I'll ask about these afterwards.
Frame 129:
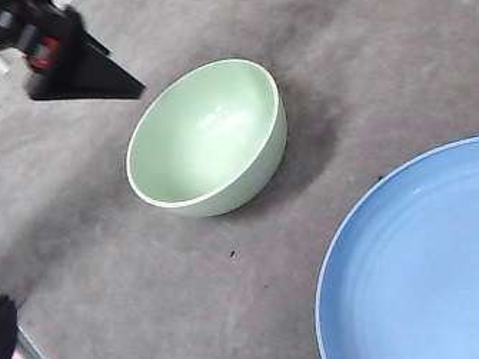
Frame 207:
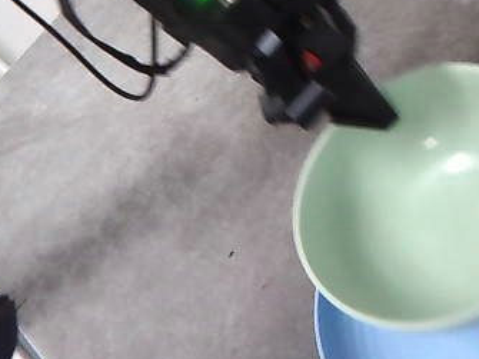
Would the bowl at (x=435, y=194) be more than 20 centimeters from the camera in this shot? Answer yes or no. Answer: yes
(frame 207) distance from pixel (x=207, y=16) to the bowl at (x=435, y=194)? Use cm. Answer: It's about 16 centimeters.
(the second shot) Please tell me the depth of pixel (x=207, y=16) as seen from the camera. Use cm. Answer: The depth is 29 centimeters.
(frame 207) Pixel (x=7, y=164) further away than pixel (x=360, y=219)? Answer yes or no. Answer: yes
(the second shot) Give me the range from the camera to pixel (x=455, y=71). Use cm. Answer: Its depth is about 32 centimeters.
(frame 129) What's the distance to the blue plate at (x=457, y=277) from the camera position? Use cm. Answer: It's roughly 37 centimeters from the lens.
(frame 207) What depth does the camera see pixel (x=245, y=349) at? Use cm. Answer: I'd estimate 43 centimeters.
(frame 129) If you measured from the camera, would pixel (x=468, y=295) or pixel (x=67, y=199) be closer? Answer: Pixel (x=468, y=295) is the nearer one.
